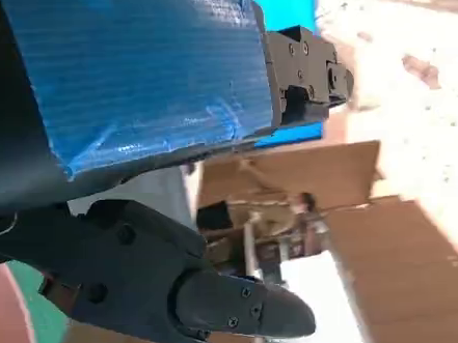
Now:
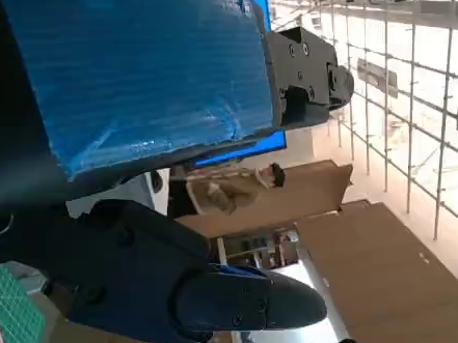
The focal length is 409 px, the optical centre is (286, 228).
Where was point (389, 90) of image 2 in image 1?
[431, 86]
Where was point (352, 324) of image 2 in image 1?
[375, 321]
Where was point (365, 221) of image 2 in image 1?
[395, 217]
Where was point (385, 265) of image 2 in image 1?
[412, 265]
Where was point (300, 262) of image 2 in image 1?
[326, 253]
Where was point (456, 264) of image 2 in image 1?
out of view
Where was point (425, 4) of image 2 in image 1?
out of view
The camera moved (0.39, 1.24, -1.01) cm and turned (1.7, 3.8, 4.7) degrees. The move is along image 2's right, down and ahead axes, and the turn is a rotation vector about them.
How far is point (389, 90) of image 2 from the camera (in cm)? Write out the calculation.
Same point in image 1: (431, 86)
Lens distortion: small
Without the rotation = (431, 86) rotated by (-1.7, -3.8, -4.7) degrees = (389, 92)
Shift in y = 92 − 90 = 2 px, too small to triangulate
Depth ≈ 422.1 cm
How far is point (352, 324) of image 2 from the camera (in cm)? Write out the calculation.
Same point in image 1: (375, 321)
Lens distortion: small
Without the rotation = (375, 321) rotated by (-1.7, -3.8, -4.7) degrees = (355, 326)
Shift in x = 355 − 352 = 3 px, too small to triangulate
Depth ≈ 246.2 cm
